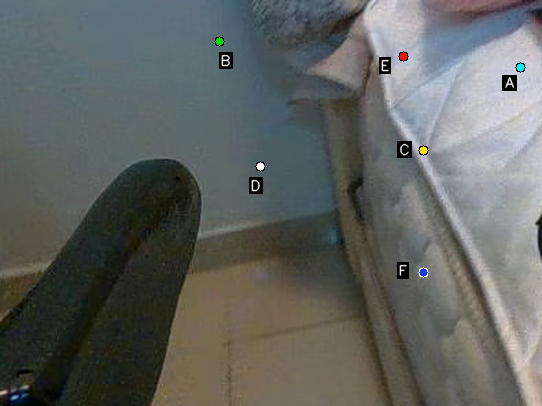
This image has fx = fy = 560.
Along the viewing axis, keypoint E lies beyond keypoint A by 80mm.
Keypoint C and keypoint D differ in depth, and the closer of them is keypoint C.
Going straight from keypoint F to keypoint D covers 547mm.
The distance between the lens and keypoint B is 820mm.
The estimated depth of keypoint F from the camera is 433mm.
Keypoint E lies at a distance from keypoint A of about 112mm.
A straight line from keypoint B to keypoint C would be 483mm long.
